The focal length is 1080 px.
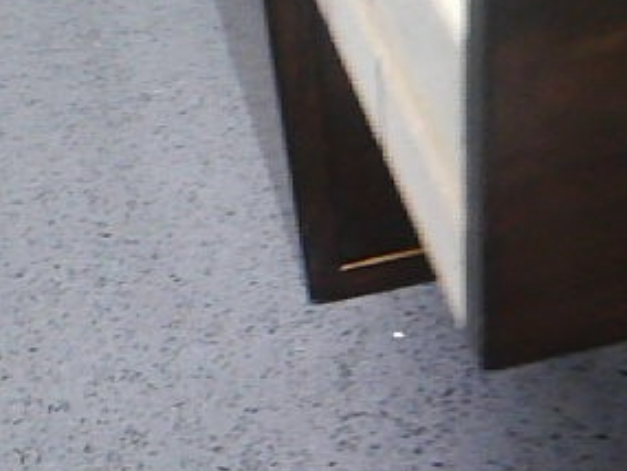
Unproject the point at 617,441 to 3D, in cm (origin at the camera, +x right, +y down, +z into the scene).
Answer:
(8.7, 5.9, 30.6)

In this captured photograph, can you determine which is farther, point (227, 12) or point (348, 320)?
point (227, 12)

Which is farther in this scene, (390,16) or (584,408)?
(584,408)

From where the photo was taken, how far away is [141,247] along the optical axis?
39.5cm

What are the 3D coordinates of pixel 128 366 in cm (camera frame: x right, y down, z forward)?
(-5.9, 4.2, 34.9)

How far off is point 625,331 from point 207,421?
173mm

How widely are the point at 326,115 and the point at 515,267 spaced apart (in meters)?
0.157

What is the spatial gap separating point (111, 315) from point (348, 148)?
104 mm

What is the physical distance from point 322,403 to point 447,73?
183 mm

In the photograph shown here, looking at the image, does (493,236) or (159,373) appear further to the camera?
(159,373)

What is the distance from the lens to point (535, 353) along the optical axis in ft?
0.597

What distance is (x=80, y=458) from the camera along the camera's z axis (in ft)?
1.057

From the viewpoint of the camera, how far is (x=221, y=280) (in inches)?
14.85

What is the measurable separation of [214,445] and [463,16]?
0.199 m

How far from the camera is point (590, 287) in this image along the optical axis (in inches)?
6.84

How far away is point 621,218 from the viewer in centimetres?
16.5

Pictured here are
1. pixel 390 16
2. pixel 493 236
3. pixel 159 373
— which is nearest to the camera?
pixel 493 236

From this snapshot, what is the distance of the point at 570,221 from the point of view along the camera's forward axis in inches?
6.43

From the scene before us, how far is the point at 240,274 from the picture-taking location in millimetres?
379

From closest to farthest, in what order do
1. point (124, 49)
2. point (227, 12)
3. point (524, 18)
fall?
1. point (524, 18)
2. point (227, 12)
3. point (124, 49)

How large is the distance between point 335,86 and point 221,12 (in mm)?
207

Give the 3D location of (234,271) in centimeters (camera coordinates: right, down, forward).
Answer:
(-2.8, 1.3, 37.9)

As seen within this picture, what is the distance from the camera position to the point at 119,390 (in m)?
0.342
